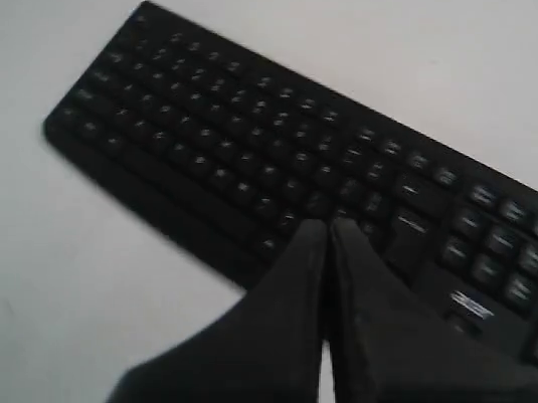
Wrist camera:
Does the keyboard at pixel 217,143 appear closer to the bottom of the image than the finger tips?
no
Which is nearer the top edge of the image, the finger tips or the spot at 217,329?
the finger tips
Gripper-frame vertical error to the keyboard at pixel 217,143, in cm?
down 4.8 centimeters
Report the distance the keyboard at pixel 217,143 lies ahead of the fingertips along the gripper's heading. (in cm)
22.7 centimeters
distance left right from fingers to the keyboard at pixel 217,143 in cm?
left 7.2 centimeters
